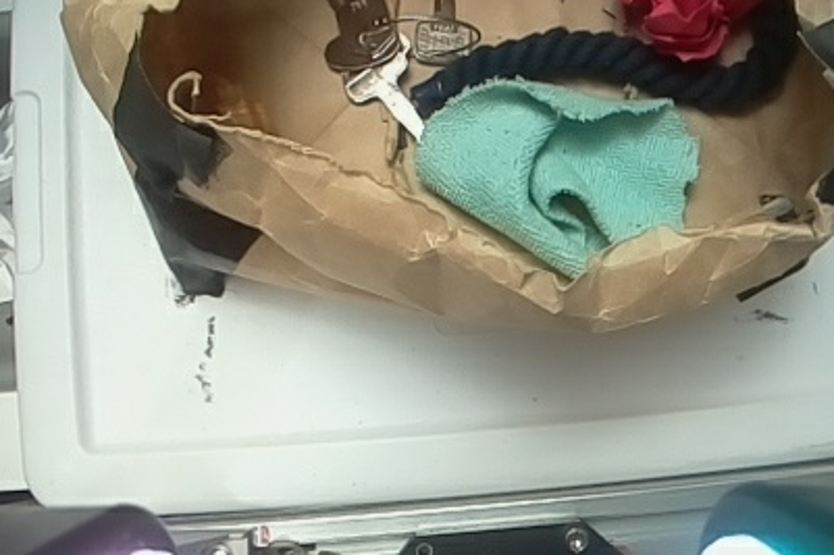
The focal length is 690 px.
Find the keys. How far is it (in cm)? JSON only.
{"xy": [371, 36], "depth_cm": 29.6}
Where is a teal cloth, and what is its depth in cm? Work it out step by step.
Position in the image: (564, 171)
Edges: (414, 161), (686, 199)
Span in pixels = sqrt((686 - 414)**2 + (199 - 161)**2) = 275 px
True span ~ 11.2 cm
Distance = focal length * true span / span in pixels = 690 * 11.2 / 275 = 28.1 cm
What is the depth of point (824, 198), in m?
0.170
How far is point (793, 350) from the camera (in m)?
0.281
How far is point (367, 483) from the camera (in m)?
0.282
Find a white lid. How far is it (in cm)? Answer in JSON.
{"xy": [471, 391], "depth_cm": 28.4}
